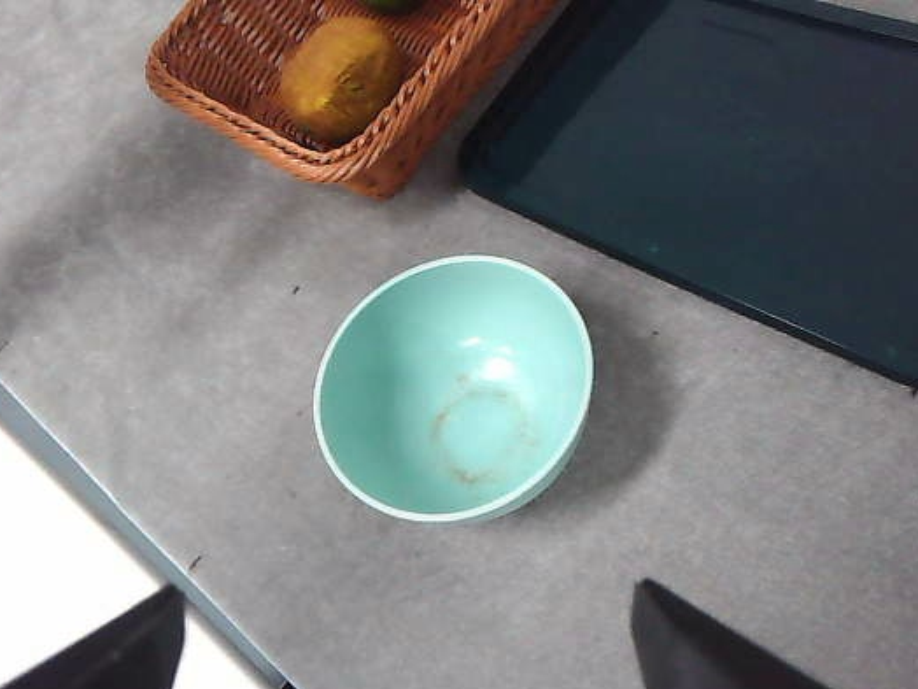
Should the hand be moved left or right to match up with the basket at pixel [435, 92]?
right
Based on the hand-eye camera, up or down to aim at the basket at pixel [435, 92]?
up
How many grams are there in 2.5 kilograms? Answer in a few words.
2,500 grams
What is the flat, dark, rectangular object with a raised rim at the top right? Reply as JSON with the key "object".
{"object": "tray"}
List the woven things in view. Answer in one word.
Basket
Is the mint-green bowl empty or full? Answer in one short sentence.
The bowl is empty, apart from some brownish marks at the bottom.
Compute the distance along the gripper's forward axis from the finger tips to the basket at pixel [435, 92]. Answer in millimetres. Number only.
311
